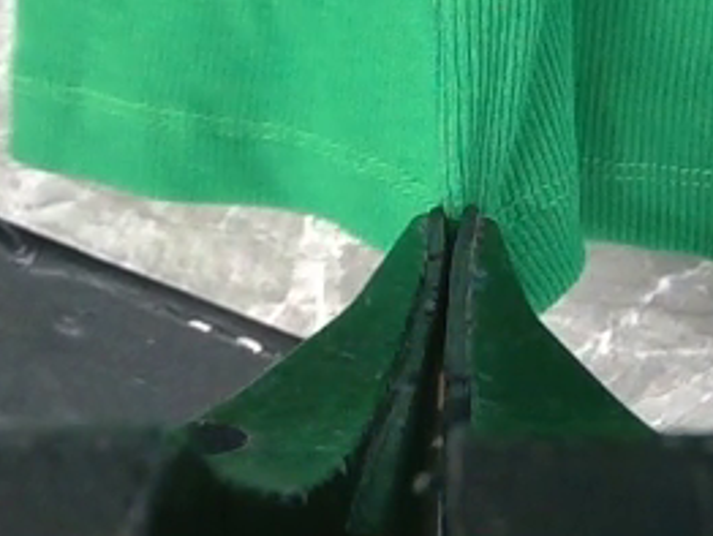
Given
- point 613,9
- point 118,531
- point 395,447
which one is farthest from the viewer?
point 613,9

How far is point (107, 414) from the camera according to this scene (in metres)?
0.246

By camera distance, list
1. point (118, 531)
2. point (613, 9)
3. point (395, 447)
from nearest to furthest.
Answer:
1. point (118, 531)
2. point (395, 447)
3. point (613, 9)

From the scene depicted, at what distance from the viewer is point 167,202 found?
0.221 meters

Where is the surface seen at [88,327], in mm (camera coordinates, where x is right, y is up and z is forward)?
(-56, -12, 240)

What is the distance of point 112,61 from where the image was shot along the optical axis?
0.668 ft

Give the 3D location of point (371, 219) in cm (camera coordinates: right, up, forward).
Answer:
(0.3, 0.9, 19.6)

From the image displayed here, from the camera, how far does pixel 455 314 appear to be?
0.108 m

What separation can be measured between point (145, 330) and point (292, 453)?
0.164 m

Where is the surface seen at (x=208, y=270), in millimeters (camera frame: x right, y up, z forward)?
(-29, 0, 224)

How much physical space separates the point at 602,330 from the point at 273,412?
0.124 m

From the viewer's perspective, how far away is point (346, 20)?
0.595ft

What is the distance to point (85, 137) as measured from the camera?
0.699 feet

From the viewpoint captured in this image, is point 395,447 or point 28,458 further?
point 395,447

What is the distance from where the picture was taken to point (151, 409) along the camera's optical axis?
0.242m

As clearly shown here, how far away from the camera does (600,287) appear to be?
0.639 ft

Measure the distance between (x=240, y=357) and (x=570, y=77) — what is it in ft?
0.328

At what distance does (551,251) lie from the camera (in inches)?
6.69

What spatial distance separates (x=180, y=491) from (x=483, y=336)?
65 mm

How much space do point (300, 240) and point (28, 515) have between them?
17.9cm

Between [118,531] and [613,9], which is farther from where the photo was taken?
[613,9]

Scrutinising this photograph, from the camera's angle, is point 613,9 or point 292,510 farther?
point 613,9

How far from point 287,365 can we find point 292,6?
10.4 centimetres
